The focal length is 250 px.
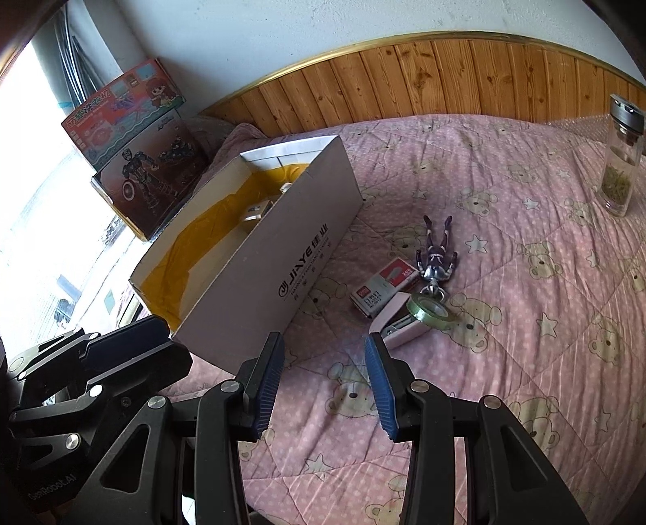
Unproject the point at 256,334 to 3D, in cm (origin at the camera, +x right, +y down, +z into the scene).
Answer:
(-6.8, 7.3, 24.3)

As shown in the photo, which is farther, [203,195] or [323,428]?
[203,195]

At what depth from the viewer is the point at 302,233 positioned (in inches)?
10.69

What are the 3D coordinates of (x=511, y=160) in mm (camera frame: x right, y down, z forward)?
(330, -184, 321)

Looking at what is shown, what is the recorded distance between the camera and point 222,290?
0.660ft

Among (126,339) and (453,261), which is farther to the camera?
(453,261)

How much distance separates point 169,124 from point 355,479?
44.09 inches

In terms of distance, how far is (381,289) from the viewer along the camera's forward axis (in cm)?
25.4

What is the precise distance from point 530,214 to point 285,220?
1.036 ft

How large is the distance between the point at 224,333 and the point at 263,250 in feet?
0.280

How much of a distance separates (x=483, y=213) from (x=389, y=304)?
0.188 meters

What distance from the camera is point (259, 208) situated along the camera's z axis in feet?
1.310

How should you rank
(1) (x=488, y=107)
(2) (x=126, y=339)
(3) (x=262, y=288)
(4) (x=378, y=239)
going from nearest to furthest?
(2) (x=126, y=339), (3) (x=262, y=288), (4) (x=378, y=239), (1) (x=488, y=107)

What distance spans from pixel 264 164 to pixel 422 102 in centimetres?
43.1

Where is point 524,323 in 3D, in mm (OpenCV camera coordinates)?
(195, 56, 179)

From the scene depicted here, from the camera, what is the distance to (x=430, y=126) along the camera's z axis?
0.479m

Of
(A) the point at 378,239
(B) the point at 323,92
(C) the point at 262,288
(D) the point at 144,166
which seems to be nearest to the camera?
(C) the point at 262,288

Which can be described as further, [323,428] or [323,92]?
[323,92]

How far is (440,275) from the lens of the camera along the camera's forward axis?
0.243 metres

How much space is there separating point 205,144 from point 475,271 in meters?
1.043

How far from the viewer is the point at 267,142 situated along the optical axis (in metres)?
0.793

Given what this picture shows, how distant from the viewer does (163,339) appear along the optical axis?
0.117 m

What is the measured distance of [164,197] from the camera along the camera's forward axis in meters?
0.776
